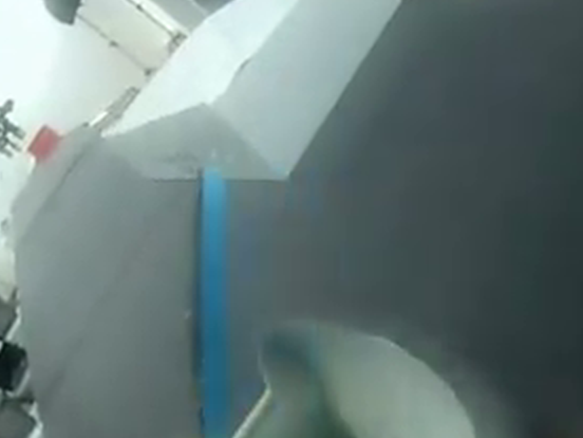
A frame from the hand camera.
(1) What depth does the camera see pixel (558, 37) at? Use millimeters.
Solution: 281 millimeters.
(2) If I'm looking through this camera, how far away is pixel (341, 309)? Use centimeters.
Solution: 27.0 centimeters.
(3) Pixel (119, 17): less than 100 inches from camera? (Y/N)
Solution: N.
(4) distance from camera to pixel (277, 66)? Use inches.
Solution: 15.5 inches.
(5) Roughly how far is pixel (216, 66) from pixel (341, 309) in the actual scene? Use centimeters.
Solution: 28.6 centimeters.
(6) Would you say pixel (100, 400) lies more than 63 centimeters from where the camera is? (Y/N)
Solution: N.
